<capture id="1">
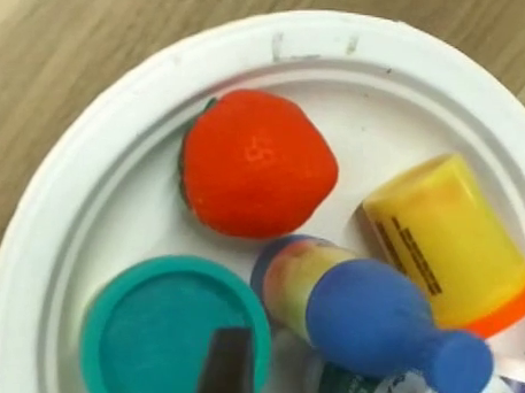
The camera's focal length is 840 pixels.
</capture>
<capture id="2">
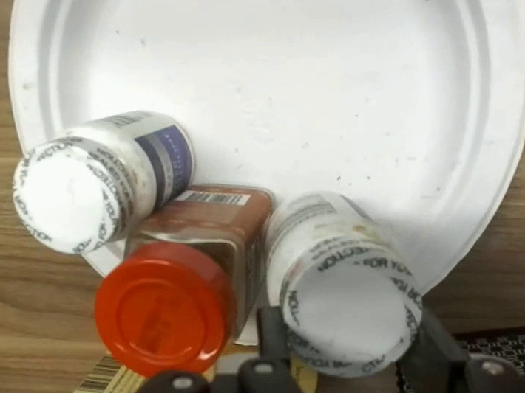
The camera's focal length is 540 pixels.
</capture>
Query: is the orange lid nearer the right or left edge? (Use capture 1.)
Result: right
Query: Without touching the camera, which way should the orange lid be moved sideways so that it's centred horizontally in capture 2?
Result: right
